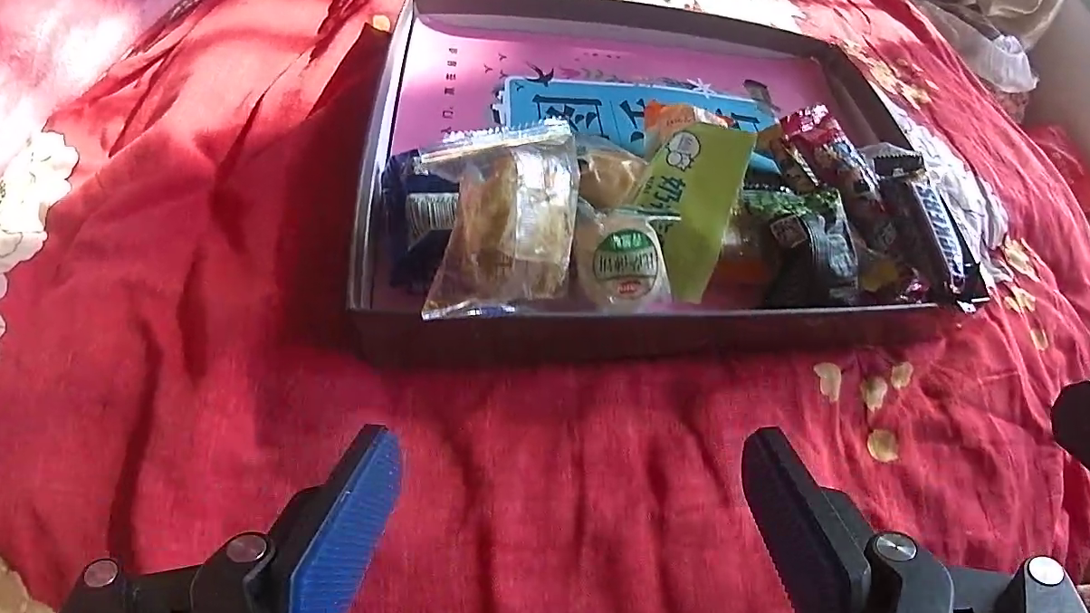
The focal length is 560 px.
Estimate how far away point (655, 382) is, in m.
0.22
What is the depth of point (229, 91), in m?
0.25
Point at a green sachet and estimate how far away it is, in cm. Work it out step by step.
Position in the image: (696, 175)
Edges: (638, 191), (728, 221)
Apparent span = sqrt((728 - 638)^2 + (221 - 191)^2) = 95 px
Physical span ≈ 4.0 cm
Depth = focal length * physical span / apparent span = 560 * 4.0 / 95 = 23.6 cm
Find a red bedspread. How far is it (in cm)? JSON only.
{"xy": [570, 612], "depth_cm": 16.4}
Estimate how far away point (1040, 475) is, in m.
0.22
